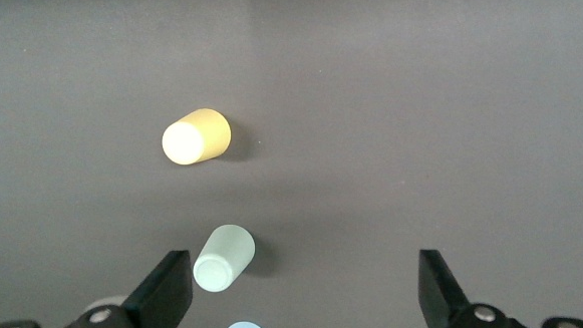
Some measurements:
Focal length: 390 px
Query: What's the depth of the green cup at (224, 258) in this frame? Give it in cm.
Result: Close to 52.5 cm.
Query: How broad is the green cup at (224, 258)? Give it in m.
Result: Roughly 0.066 m.
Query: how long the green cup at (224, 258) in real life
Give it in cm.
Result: Estimated 10.6 cm.
